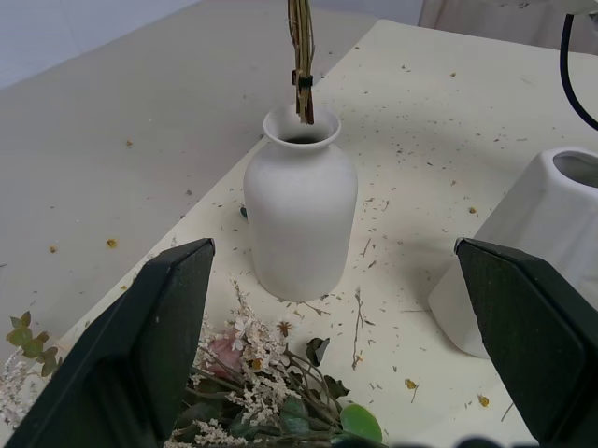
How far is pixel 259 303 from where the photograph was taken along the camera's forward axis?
28.2 cm

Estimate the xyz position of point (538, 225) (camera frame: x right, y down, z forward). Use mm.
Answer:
(119, -1, 180)

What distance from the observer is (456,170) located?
0.40 meters

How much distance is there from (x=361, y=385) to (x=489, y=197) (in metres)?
0.24

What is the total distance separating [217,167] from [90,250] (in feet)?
0.49

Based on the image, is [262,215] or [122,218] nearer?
[262,215]

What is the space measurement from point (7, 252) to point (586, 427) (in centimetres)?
39.1

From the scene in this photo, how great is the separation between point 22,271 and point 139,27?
0.56 meters

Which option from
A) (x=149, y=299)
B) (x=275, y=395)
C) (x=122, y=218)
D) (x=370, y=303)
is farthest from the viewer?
(x=122, y=218)

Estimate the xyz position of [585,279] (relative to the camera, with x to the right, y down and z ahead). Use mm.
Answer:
(152, 28, 191)

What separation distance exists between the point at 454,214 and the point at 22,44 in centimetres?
62.0

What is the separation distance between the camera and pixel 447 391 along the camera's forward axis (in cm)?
23.9

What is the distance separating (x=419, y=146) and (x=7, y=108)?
1.726 feet

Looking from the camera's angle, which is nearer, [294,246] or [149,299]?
[149,299]

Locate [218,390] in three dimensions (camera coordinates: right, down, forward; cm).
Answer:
(-4.0, 8.2, 18.2)

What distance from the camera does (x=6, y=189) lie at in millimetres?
366

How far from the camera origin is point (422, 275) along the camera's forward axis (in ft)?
0.99

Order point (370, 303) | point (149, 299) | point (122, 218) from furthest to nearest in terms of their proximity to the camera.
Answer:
point (122, 218) > point (370, 303) > point (149, 299)

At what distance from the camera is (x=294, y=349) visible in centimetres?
25.8

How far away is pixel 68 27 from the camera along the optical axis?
0.56 metres

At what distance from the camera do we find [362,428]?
198mm

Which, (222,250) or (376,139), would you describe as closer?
(222,250)

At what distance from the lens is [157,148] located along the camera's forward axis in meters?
0.42
